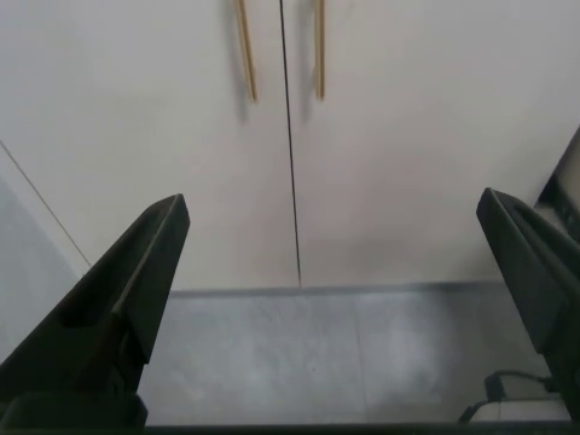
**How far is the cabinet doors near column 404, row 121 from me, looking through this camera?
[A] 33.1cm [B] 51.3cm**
B

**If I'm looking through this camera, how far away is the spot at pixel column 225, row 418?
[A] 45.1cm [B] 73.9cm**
B

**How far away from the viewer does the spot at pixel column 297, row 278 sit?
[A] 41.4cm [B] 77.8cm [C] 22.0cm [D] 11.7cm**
B

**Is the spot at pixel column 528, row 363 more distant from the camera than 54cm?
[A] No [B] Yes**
B

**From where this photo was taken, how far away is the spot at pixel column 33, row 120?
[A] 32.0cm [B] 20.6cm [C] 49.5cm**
C

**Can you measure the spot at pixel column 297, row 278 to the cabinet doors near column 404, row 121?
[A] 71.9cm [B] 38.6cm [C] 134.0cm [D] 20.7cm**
B

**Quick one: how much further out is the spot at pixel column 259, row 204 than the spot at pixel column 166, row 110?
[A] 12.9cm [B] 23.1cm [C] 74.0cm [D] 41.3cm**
A

